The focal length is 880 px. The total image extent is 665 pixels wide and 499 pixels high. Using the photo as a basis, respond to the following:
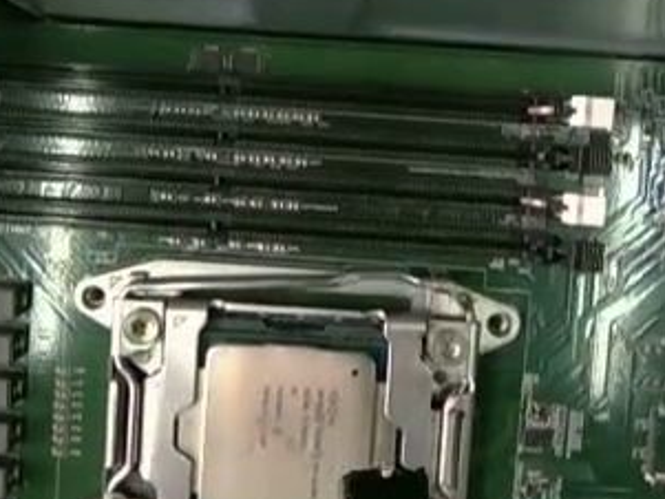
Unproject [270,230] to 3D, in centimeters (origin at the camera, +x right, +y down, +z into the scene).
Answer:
(-1.4, -0.5, 20.0)

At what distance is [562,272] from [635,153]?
32mm

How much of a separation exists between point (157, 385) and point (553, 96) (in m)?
0.110

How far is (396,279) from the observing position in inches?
7.93

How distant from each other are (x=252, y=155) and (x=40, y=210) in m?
0.051

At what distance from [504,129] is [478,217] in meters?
0.021

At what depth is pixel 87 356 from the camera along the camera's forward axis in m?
0.204

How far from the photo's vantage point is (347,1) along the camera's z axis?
0.153m

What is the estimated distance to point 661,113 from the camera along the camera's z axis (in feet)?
0.662

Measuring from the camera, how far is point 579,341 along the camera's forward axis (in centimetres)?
20.8

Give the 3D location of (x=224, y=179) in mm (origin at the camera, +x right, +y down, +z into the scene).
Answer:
(-25, -16, 199)

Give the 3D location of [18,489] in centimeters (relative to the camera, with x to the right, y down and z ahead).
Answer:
(-7.4, 5.6, 20.8)

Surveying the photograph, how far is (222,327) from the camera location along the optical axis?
0.200m

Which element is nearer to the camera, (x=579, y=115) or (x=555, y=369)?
(x=579, y=115)

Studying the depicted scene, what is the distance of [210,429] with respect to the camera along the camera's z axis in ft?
0.656

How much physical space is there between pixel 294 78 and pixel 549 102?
57 millimetres

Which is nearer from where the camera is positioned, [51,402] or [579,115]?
[579,115]

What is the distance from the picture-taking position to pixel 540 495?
212 millimetres

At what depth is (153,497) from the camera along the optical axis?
0.674 feet
